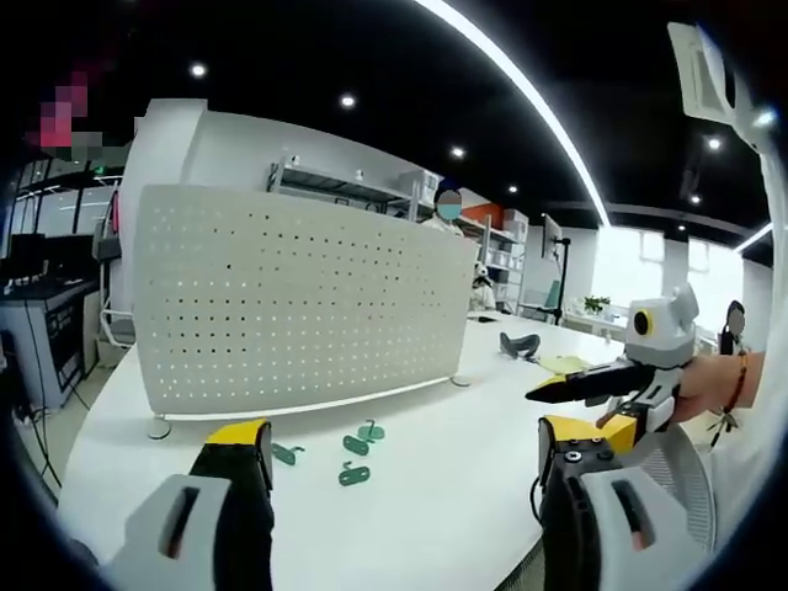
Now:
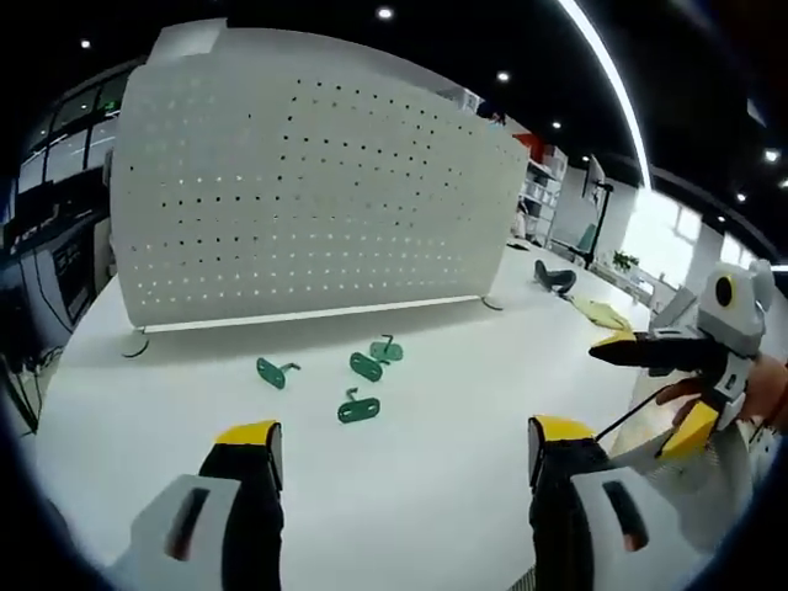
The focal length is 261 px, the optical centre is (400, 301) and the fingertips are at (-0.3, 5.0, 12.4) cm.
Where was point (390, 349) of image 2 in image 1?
[374, 430]
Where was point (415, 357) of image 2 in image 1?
[396, 436]
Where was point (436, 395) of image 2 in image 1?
[415, 463]
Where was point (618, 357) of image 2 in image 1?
[552, 397]
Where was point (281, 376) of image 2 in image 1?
[291, 455]
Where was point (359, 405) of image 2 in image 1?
[353, 472]
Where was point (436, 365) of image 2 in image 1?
[413, 439]
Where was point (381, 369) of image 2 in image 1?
[368, 447]
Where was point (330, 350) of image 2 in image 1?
[326, 435]
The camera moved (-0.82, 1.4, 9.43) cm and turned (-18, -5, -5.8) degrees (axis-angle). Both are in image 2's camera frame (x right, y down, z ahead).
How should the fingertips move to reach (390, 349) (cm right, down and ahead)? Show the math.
Same point in image 1: (374, 430)
Lens distortion: too large to triangulate
Estimated depth ≈ 34.8 cm
Right of the camera = (x − centre x) × depth ÷ focal length = (390 − 400) × 34.8 ÷ 261 = -1.3 cm
Down from the camera = (y − centre y) × depth ÷ focal length = (349 − 301) × 34.8 ÷ 261 = 6.4 cm
From the fingertips = (right, down, depth) − fingertips = (-1.3, 6.4, 34.8) − (-0.3, 5.0, 12.4) = (-1.0, 1.4, 22.4) cm
Is that point where the fingertips would close? no
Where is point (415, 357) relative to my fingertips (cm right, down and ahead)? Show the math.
Same point in image 1: (396, 436)
Lens distortion: too large to triangulate
Estimated depth ≈ 35.4 cm
Right of the camera ≈ 2.1 cm
Down from the camera ≈ 7.8 cm
From the fingertips = (right, down, depth) − fingertips = (2.1, 7.8, 35.4) − (-0.3, 5.0, 12.4) = (2.4, 2.8, 23.0) cm
Is that point where the fingertips would close? no
